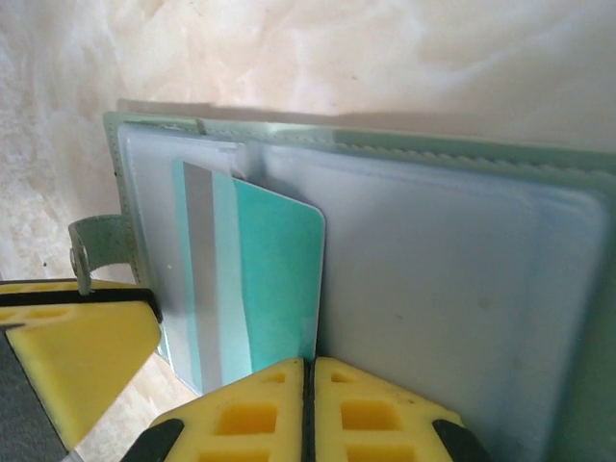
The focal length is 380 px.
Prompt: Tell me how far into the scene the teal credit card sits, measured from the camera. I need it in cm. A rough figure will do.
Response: 10 cm

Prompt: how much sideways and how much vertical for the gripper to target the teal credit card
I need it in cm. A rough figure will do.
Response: left 1 cm and up 3 cm

